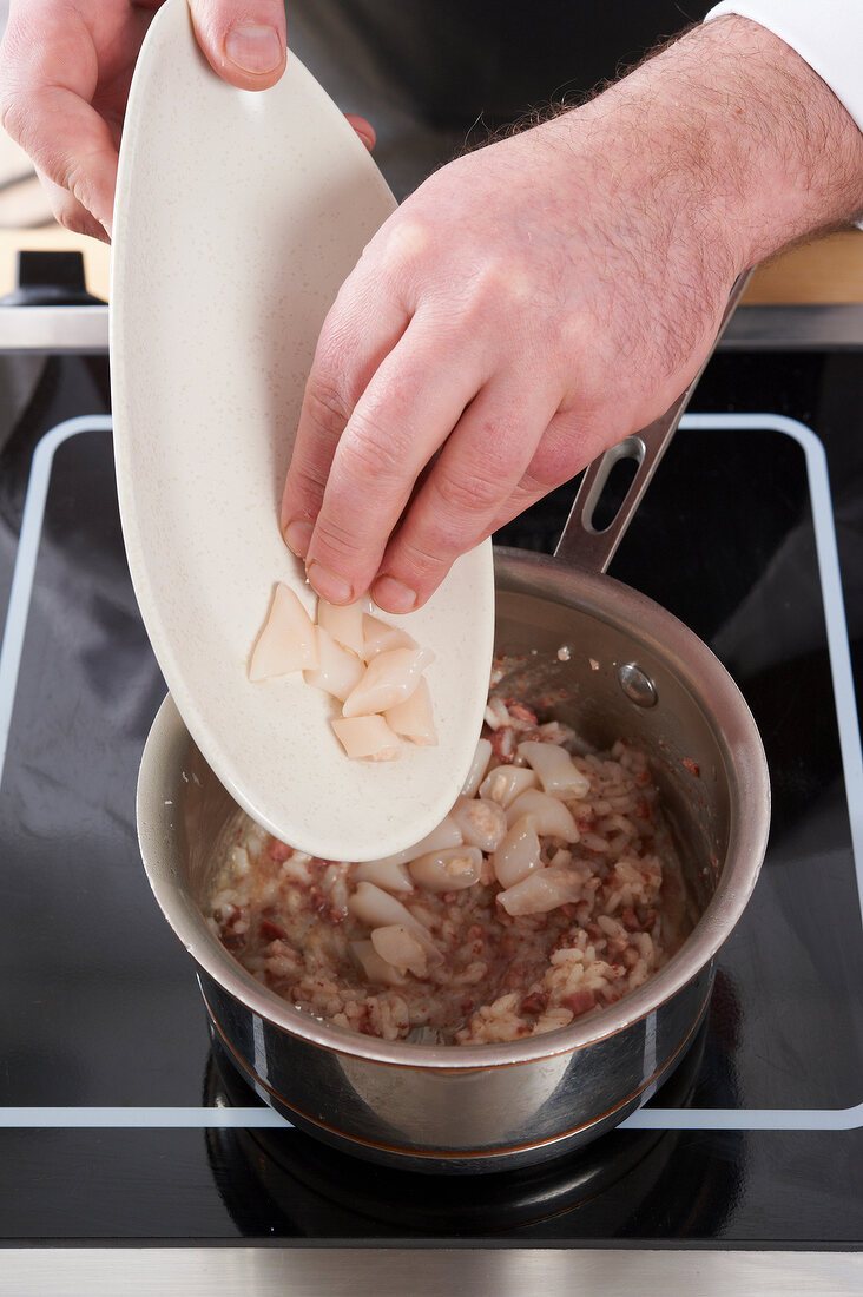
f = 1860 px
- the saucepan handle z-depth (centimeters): 53.2
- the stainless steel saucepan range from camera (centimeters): 45.1
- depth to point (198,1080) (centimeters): 51.9
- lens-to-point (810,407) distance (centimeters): 66.1
